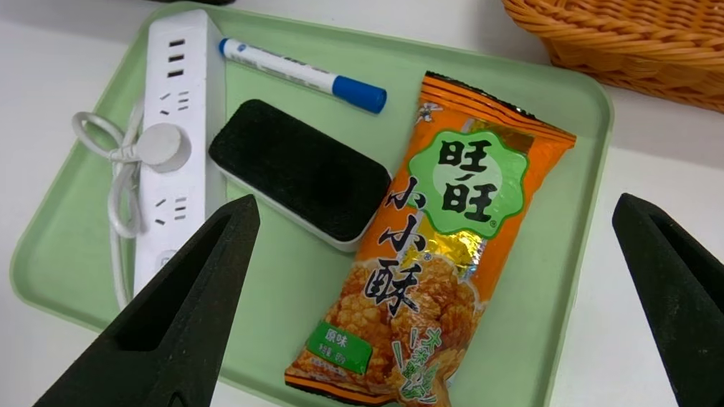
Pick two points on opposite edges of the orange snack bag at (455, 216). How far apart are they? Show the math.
Physical span: about 21.0 cm
Edge pixels: (371, 406), (507, 102)
Apparent span = sqrt((507 - 371)^2 + (406 - 102)^2) = 333 px
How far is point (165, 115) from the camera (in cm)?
33.0
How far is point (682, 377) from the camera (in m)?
0.088
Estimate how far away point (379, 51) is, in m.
0.356
